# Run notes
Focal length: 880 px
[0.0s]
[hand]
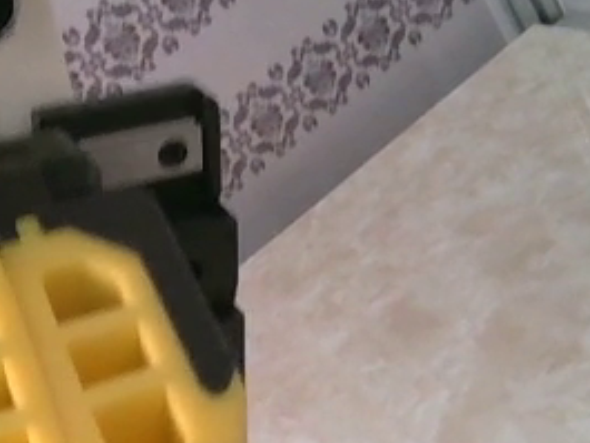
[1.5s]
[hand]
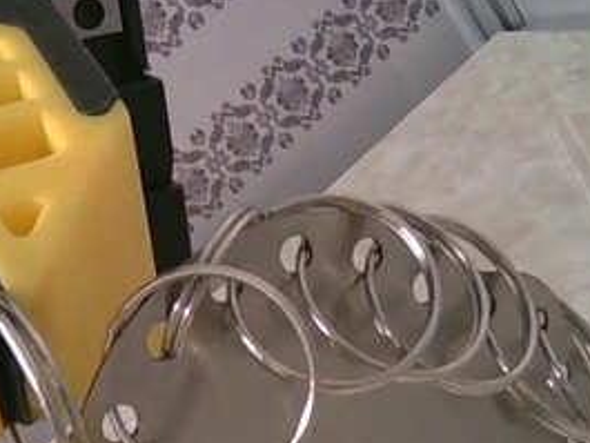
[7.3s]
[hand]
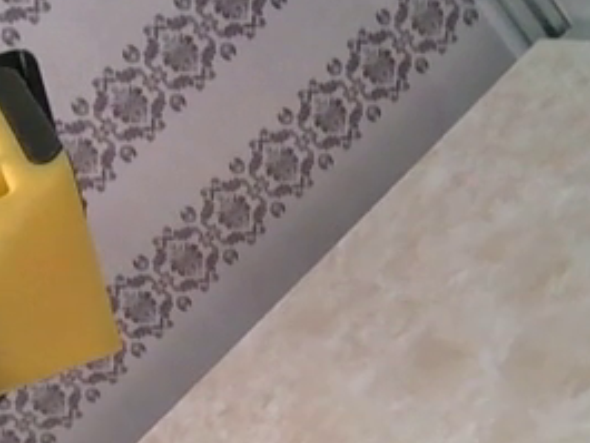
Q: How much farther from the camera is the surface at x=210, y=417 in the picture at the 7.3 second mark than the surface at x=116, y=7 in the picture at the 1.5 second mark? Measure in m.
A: 0.529 meters
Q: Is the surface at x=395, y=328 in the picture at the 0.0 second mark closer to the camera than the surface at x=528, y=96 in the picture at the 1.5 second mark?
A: Yes
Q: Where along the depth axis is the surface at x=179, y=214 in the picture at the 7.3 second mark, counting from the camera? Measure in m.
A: 0.773 meters
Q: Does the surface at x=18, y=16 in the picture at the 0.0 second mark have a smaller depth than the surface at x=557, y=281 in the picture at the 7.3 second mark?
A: Yes
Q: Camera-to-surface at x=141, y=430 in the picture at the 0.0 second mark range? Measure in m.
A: 0.112 meters
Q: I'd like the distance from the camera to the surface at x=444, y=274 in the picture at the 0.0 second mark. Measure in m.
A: 0.591 meters
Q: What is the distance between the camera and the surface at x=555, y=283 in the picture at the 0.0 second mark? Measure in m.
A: 0.530 meters
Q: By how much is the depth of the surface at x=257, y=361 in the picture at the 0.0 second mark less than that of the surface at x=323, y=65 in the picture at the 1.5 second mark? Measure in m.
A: 0.177 meters
